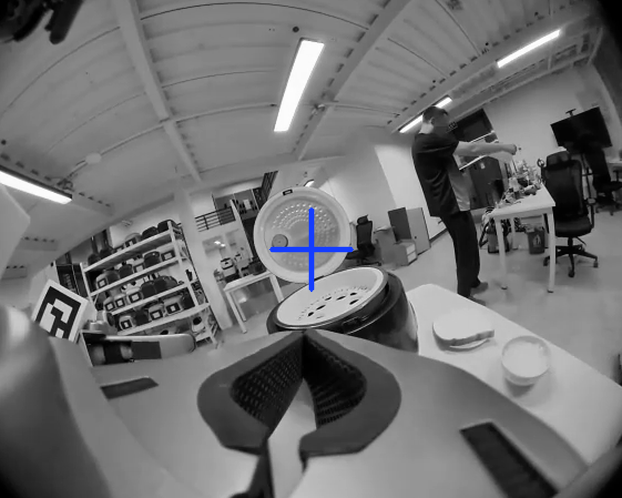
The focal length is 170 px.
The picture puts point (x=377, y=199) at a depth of 3.31 meters.
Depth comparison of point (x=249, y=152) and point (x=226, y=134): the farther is point (x=249, y=152).
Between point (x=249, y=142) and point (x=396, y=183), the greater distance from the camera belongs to point (x=396, y=183).
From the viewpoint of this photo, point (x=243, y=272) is 4.76 meters away.
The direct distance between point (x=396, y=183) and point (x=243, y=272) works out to 4.57 meters.
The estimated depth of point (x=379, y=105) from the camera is 2.33 meters.
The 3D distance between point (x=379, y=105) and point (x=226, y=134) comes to 2.65 meters.
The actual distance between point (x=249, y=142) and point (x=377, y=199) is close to 2.68 meters.
